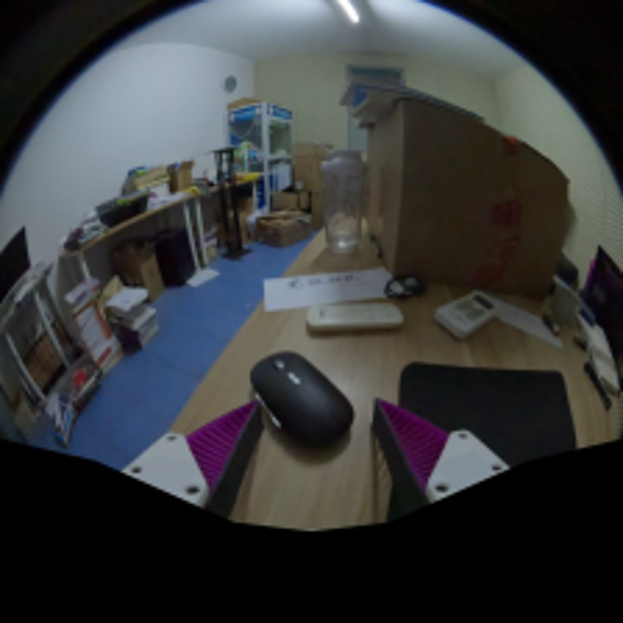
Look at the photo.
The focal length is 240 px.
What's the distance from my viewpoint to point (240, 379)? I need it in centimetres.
22.7cm
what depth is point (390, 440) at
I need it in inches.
4.2in
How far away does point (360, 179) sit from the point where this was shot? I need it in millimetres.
402mm
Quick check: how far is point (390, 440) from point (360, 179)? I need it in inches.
17.0in
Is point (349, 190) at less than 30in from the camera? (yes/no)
yes
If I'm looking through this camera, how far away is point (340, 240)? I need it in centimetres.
47.4cm
